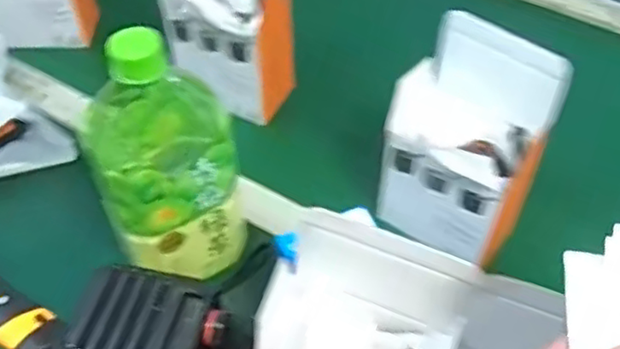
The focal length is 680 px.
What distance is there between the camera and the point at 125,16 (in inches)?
43.45

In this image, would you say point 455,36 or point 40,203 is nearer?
point 455,36

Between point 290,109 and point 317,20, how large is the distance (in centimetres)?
11.4

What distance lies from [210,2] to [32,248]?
284mm

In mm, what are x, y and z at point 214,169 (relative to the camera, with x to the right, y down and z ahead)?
(-64, -3, 458)

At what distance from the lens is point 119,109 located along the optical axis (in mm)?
478

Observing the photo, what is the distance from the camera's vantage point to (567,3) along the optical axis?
77.0 cm

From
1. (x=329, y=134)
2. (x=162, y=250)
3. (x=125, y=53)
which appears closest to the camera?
(x=125, y=53)

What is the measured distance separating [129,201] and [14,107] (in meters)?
0.195

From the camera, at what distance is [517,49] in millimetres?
472

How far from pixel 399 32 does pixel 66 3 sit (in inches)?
14.40

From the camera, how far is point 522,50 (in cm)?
47.0

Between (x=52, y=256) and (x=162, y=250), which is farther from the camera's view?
(x=52, y=256)

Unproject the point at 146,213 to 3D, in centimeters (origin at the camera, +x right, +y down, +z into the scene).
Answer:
(-10.9, 2.6, 45.4)

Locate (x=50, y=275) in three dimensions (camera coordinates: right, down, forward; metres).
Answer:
(-0.250, 0.097, 0.655)

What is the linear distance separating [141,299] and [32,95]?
0.953ft

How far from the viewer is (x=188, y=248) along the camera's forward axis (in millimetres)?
503

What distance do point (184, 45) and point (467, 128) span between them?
28.4 centimetres

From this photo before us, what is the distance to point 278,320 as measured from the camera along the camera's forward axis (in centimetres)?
36.0

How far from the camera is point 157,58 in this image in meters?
0.403

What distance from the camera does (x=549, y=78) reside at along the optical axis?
18.03 inches

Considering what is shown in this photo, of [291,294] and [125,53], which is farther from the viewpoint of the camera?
[125,53]

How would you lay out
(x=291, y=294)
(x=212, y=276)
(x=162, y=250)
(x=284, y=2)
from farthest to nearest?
(x=284, y=2) > (x=212, y=276) > (x=162, y=250) > (x=291, y=294)
